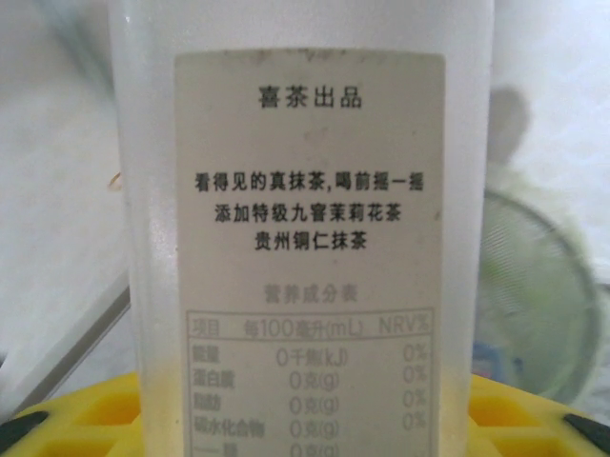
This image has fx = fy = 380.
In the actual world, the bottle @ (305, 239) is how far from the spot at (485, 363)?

0.345 metres

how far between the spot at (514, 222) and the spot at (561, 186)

0.206 metres

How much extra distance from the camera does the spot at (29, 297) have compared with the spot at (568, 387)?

0.456 metres

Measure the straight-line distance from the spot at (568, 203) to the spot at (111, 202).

0.816 metres

